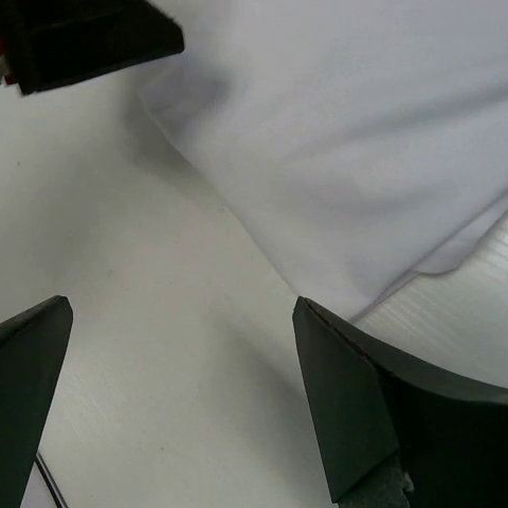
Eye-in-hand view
how far left or right do the fingers have to go to be in line with the white cloth near (362, 129)
I need it in centimetres. Roughly is fine. -> right 9 cm
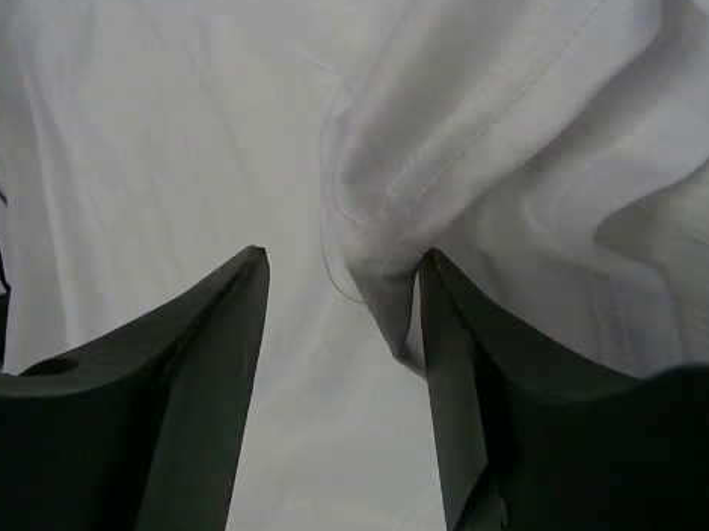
how far left or right do the fingers have to go to be in line with the cloth near (463, 44)
I need it in centimetres. Roughly is fine. -> right 3 cm
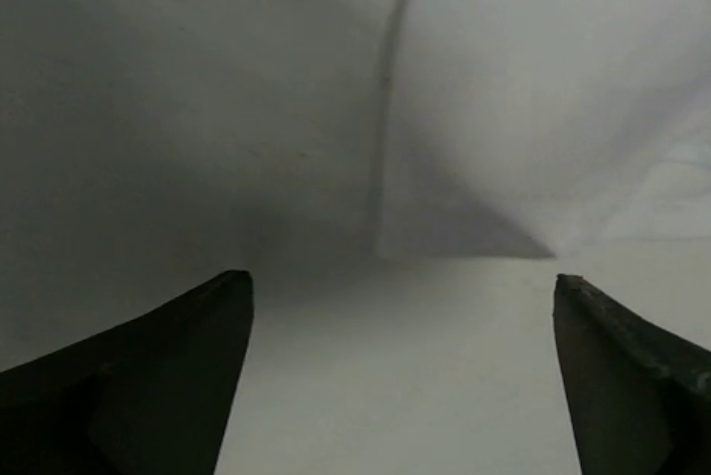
how far left or right do the fingers have to go to be in line with the cloth near (628, 11)
I need it in centimetres. Roughly is fine. -> right 5 cm
